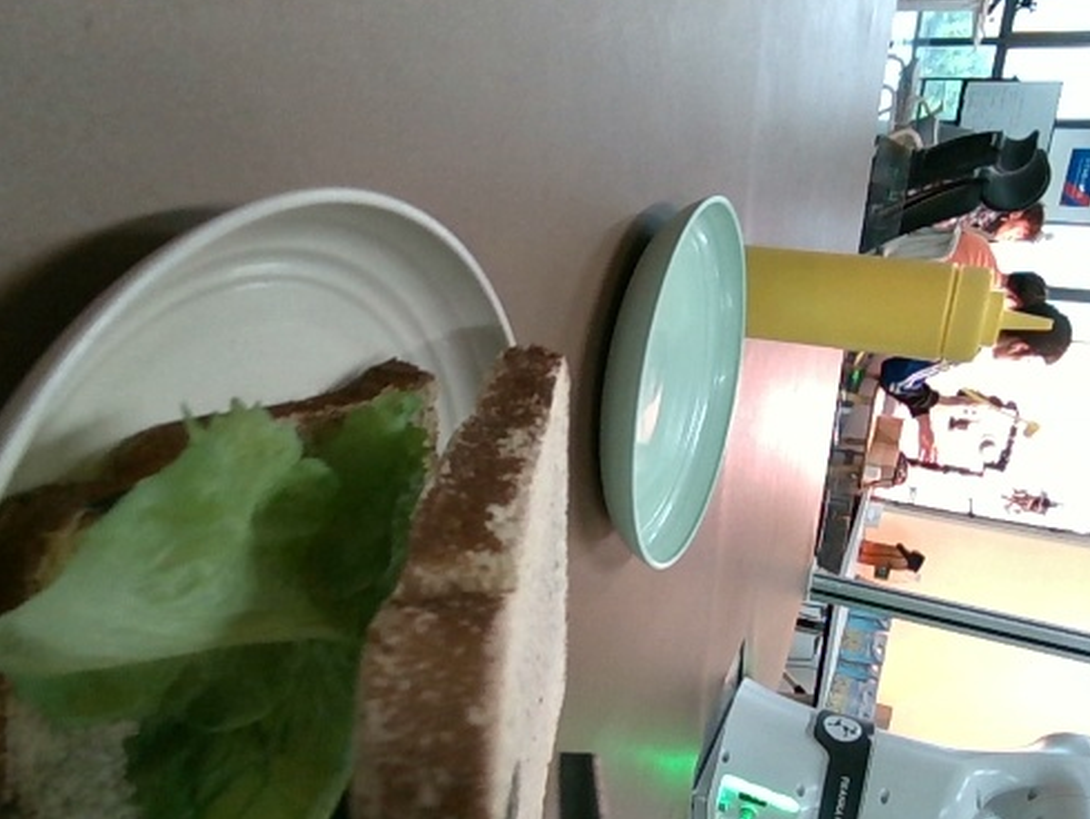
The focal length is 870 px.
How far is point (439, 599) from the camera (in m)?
0.109
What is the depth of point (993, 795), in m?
0.824
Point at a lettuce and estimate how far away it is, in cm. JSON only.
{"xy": [205, 613], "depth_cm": 15.1}
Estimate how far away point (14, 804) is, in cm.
14.8
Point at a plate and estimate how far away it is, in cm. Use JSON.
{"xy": [294, 290], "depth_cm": 20.6}
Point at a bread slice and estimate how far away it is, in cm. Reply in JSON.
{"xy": [463, 662], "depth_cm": 10.5}
